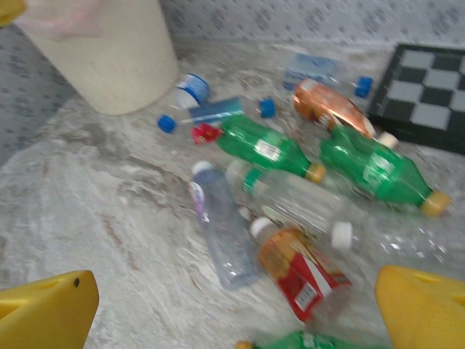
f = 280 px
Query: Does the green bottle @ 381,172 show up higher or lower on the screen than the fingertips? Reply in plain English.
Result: In the photo, the green bottle @ 381,172 appears higher than the fingertips.
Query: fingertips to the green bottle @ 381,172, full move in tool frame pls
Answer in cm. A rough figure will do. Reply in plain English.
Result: In the gripper's own frame, the offset from the fingertips to the green bottle @ 381,172 is 17 centimetres right, 7 centimetres down and 23 centimetres forward.
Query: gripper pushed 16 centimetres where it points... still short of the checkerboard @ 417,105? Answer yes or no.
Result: Yes.
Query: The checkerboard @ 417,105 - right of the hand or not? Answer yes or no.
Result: Yes.
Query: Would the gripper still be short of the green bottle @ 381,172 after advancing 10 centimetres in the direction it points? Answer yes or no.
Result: Yes.
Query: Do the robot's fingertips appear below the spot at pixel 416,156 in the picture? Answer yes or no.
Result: Yes.
